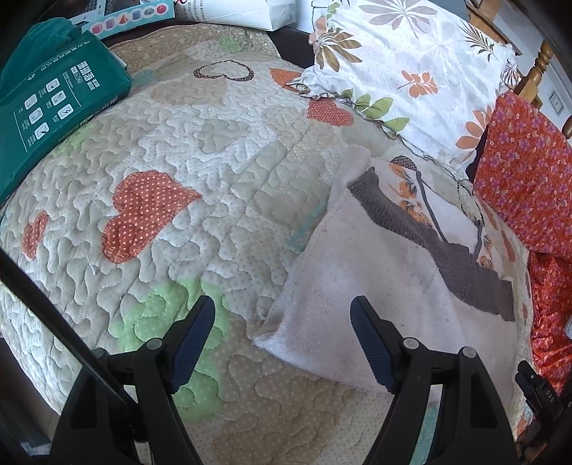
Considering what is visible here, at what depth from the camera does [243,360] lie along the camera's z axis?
5.00 inches

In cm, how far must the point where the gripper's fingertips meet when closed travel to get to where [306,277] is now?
3.0

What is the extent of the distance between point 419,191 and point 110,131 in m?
0.423

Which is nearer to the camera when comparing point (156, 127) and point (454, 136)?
point (156, 127)

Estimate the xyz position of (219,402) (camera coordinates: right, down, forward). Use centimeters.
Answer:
(-4.1, 10.4, 10.8)

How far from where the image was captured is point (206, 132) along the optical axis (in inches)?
8.62

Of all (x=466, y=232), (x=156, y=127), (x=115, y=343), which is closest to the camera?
(x=115, y=343)

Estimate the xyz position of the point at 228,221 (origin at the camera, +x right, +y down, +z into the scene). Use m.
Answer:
(-0.045, -0.015, 0.178)

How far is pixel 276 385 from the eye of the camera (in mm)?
123

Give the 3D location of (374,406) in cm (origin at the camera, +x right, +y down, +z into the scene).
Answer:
(7.3, 13.3, 12.7)

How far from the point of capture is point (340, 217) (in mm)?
177

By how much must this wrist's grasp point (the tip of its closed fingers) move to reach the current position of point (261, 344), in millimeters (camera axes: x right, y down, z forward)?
(-13, 31, -3)

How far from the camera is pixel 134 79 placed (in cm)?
22.7

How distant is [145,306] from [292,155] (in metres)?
0.215

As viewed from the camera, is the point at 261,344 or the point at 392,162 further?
the point at 392,162

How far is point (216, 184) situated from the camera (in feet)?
0.613

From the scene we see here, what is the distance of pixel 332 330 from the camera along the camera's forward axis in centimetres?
14.6

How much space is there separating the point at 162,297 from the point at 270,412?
105 mm

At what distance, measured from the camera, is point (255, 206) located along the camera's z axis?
196mm

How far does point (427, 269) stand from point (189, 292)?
20.4 cm

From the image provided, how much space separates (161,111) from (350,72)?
32.9cm

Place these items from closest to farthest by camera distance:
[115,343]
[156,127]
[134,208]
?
[115,343]
[134,208]
[156,127]

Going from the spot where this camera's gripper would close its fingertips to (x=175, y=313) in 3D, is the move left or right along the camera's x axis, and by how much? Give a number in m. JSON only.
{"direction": "left", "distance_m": 0.071}

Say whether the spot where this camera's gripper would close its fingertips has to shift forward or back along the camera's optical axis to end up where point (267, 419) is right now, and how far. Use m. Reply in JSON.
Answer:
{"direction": "back", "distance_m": 0.021}

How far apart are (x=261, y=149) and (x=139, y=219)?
14.3cm

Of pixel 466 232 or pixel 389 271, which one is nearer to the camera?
pixel 389 271

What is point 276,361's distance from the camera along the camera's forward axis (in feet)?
0.431
